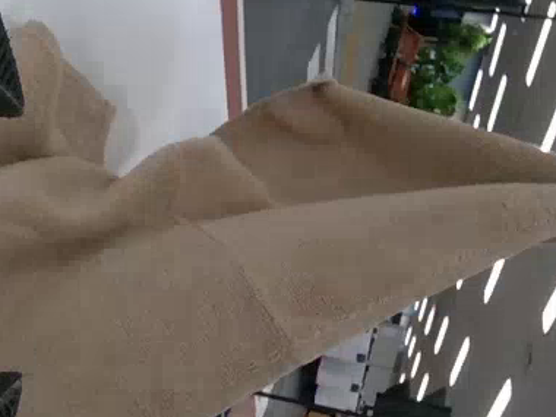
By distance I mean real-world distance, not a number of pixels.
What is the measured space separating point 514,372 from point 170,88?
22.259 feet

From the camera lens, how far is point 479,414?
25.015ft

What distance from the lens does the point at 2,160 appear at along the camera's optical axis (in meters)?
0.332

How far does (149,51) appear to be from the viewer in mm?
499

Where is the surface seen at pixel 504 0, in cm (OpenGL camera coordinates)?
(240.3, 221.4, -639.8)

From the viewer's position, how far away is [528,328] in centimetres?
629.1

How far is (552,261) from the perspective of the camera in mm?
6022

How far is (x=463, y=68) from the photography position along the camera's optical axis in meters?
12.347

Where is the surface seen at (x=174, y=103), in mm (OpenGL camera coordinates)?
(-102, 103, -568)

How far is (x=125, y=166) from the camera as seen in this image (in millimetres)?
493

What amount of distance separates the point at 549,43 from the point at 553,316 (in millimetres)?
4226

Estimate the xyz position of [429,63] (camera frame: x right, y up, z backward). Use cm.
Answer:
(309.7, 297.2, -1221.6)

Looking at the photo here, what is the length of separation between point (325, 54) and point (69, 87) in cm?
616.2

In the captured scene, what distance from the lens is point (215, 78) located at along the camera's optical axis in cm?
66.5

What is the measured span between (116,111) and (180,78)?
0.132 metres

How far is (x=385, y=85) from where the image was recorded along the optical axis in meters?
11.425

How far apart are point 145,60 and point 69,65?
0.387ft
